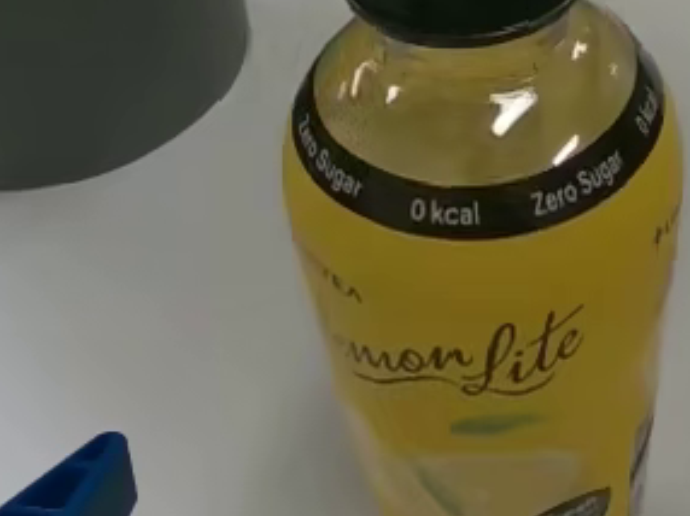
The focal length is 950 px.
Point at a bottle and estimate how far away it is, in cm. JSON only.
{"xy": [483, 213], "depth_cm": 12.3}
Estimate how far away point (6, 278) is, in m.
0.34
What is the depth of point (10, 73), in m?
0.33
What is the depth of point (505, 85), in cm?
12.1
